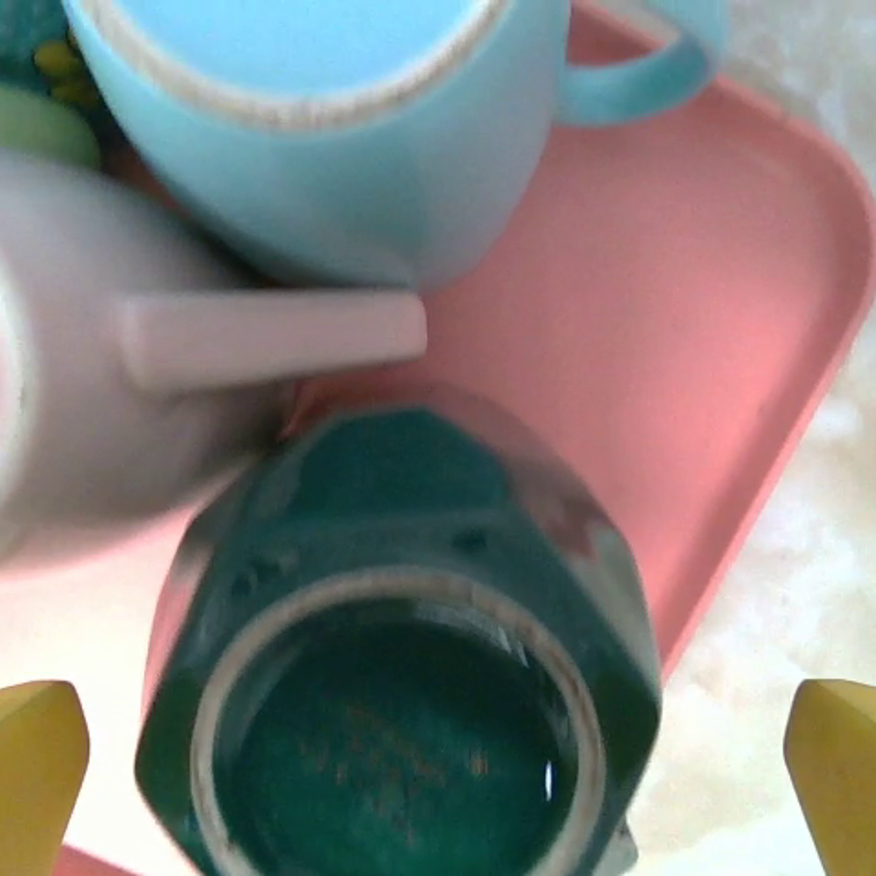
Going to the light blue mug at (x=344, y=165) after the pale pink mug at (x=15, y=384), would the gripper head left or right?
right

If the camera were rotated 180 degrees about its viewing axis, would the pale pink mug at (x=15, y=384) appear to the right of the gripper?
yes

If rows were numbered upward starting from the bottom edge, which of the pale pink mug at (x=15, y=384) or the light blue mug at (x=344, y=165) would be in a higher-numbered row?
the light blue mug

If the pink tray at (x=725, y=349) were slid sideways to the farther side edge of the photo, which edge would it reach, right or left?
left

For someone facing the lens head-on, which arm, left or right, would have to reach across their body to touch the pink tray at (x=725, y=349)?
right

